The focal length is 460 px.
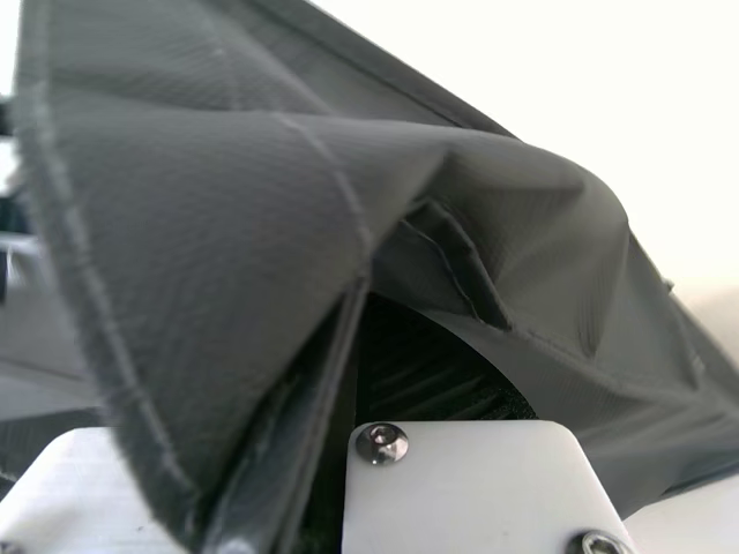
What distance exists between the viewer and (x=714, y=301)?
0.364 metres

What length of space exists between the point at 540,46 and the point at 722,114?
0.583 ft

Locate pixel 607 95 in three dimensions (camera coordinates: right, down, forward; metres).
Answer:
(0.242, -0.185, 0.458)

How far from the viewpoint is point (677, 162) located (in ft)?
1.476

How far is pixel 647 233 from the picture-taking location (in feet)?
1.410

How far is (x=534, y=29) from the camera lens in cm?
43.8

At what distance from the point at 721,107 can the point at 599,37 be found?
0.128 m

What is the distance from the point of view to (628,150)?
0.495 metres

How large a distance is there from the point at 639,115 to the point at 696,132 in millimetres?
55

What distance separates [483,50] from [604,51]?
12.6 cm

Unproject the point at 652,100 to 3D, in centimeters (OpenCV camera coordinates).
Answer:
(27.6, -17.2, 43.9)

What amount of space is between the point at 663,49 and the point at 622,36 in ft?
0.115

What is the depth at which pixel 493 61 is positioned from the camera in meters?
0.499

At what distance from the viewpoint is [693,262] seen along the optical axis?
390 millimetres

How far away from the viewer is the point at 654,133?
0.470m

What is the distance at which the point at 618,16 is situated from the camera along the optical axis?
0.386m

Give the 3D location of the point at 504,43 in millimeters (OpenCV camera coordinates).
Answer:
(140, -244, 471)
